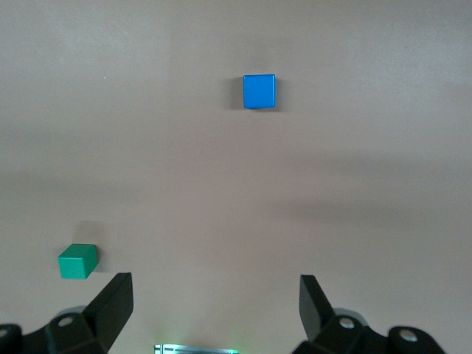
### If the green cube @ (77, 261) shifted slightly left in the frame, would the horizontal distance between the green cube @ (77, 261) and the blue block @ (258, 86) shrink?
no

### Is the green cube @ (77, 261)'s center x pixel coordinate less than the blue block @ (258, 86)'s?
yes

